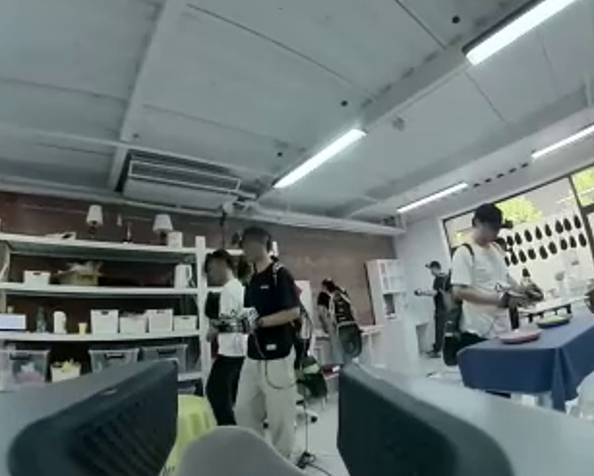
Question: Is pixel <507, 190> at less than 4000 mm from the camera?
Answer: no

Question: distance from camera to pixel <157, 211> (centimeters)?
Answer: 350.1 cm

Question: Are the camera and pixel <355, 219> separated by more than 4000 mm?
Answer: yes

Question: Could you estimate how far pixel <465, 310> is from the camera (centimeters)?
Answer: 206.2 cm

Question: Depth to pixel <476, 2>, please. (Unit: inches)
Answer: 62.2 in

